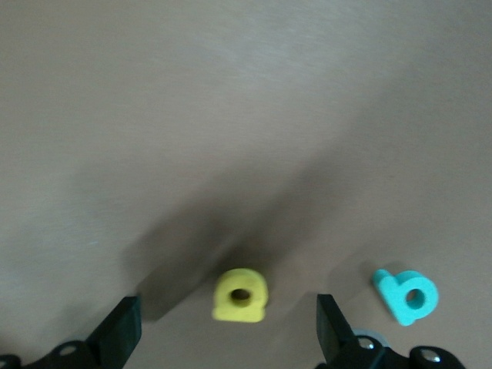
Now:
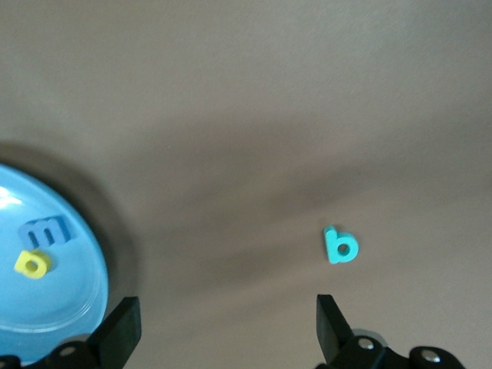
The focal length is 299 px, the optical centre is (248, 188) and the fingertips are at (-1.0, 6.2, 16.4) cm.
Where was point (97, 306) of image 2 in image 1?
out of view
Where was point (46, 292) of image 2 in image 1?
out of view
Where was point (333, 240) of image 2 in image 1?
[395, 289]
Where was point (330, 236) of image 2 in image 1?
[388, 286]
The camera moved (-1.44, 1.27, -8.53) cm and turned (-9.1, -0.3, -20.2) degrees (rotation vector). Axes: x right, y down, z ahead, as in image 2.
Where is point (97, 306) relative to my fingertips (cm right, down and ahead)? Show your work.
In image 1: out of view, so can't triangulate
Depth ~ 25.7 cm
Right of the camera ~ -13.1 cm
Down from the camera ~ 10.3 cm
Offset = (right, down, depth) - fingertips = (-13.1, 10.3, 25.7) - (-1.0, 6.2, 16.4) = (-12.1, 4.1, 9.3) cm
Between the fingers? no
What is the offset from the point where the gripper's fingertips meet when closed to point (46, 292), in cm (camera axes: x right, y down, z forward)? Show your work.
In image 1: out of view, so can't triangulate
Depth ~ 27.0 cm
Right of the camera ~ -18.5 cm
Down from the camera ~ 9.5 cm
Offset = (right, down, depth) - fingertips = (-18.5, 9.5, 27.0) - (-1.0, 6.2, 16.4) = (-17.5, 3.3, 10.6) cm
Between the fingers? no
